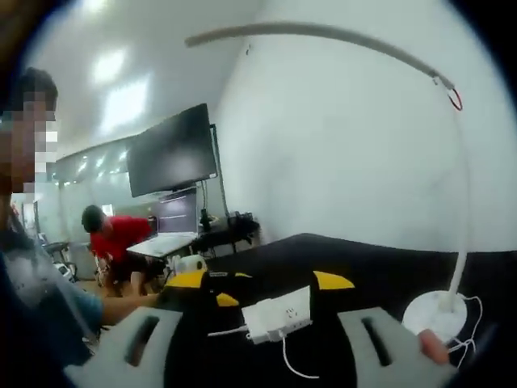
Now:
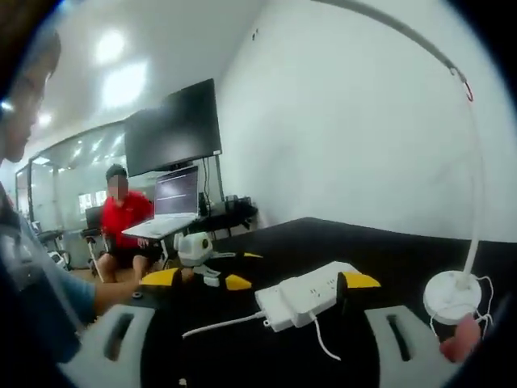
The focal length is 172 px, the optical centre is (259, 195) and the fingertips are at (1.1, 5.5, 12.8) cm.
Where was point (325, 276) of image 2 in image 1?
[303, 297]
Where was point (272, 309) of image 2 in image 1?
[252, 324]
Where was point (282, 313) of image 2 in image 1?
[261, 328]
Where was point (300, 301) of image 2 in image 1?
[275, 319]
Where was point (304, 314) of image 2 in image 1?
[274, 331]
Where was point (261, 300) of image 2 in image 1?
[245, 316]
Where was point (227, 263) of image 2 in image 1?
[221, 281]
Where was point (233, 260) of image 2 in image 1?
[225, 279]
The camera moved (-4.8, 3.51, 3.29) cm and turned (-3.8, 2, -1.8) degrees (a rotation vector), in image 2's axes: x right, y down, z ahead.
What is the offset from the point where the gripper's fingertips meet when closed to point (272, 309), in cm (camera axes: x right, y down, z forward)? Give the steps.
Same point in image 1: (252, 324)
Lens distortion: too large to triangulate
Estimated depth ≈ 23.4 cm
Right of the camera ≈ 2.1 cm
Down from the camera ≈ 18.4 cm
From the fingertips = (right, down, depth) - fingertips = (2.1, 18.4, 23.4) - (1.1, 5.5, 12.8) = (1.0, 12.9, 10.6) cm
Would closing now pinch that exact spot? no
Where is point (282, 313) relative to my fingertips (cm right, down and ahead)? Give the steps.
Same point in image 1: (261, 328)
Lens distortion: too large to triangulate
Estimated depth ≈ 22.1 cm
Right of the camera ≈ 3.5 cm
Down from the camera ≈ 18.5 cm
From the fingertips = (right, down, depth) - fingertips = (3.5, 18.5, 22.1) - (1.1, 5.5, 12.8) = (2.4, 13.0, 9.3) cm
Would closing now pinch that exact spot? no
